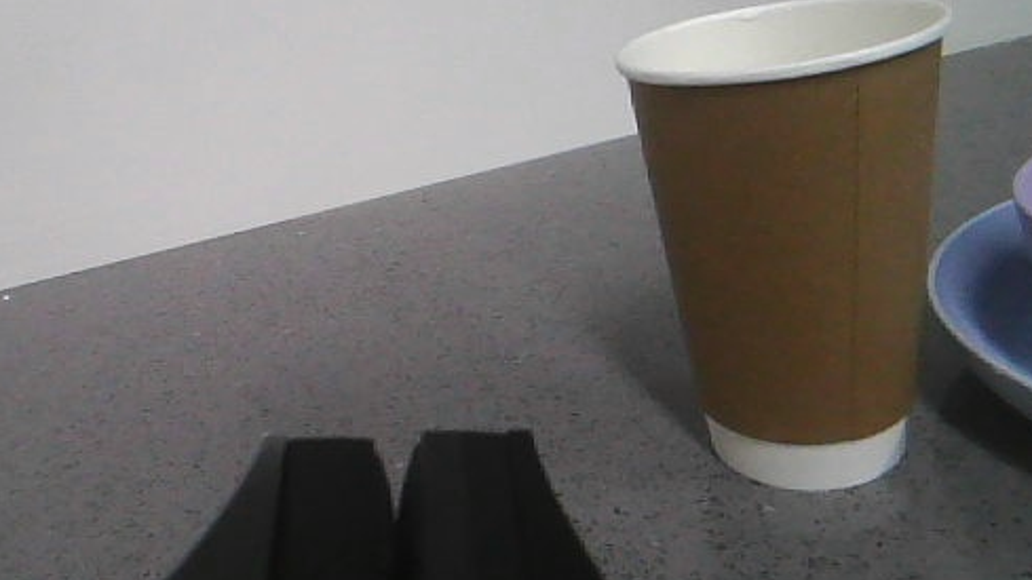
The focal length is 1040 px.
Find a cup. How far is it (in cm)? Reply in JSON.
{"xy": [792, 235], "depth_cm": 27.4}
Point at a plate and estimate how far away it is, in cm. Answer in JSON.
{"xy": [997, 308], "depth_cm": 35.1}
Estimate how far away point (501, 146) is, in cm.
69.4
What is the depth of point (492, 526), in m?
0.095
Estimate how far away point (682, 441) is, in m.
0.349
